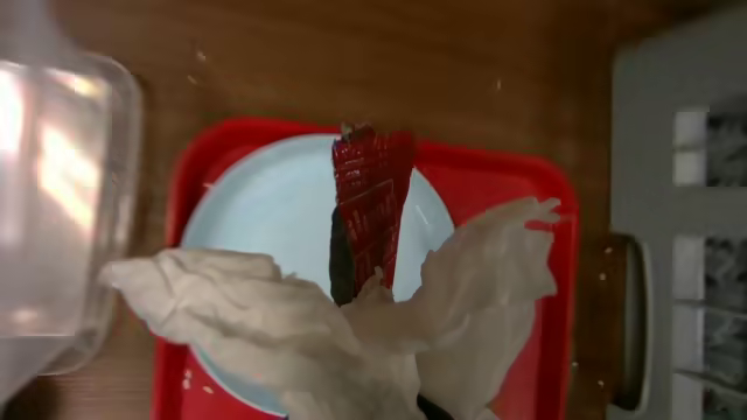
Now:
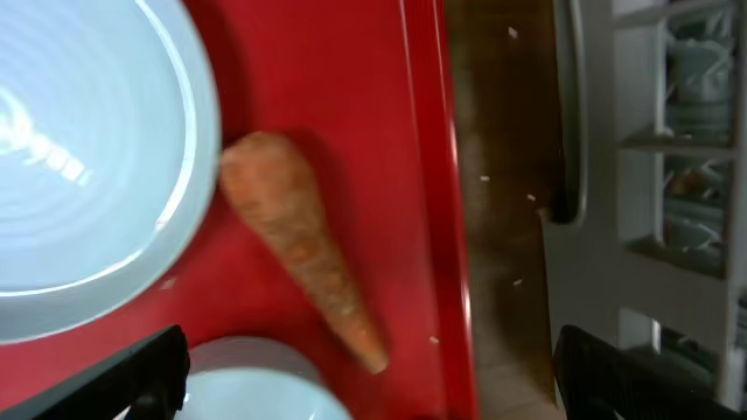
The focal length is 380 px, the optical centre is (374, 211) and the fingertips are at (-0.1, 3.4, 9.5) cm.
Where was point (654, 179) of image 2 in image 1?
[696, 401]
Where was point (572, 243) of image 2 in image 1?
out of view
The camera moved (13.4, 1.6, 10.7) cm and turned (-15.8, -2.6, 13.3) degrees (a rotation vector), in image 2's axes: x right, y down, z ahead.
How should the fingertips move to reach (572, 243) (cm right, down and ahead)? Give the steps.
Match in image 1: out of view, so can't triangulate
Depth by eye ≈ 21.6 cm
Right of the camera = (x - centre x) · depth / focal length = (572 - 374) · 21.6 / 380 = 11.3 cm
Down from the camera = (y - centre y) · depth / focal length = (243 - 211) · 21.6 / 380 = 1.8 cm
Offset = (right, down, depth) - fingertips = (11.3, 1.8, 21.6) - (-0.1, 3.4, 9.5) = (11.4, -1.6, 12.1) cm
If I closed now, would that point be between the fingertips? no
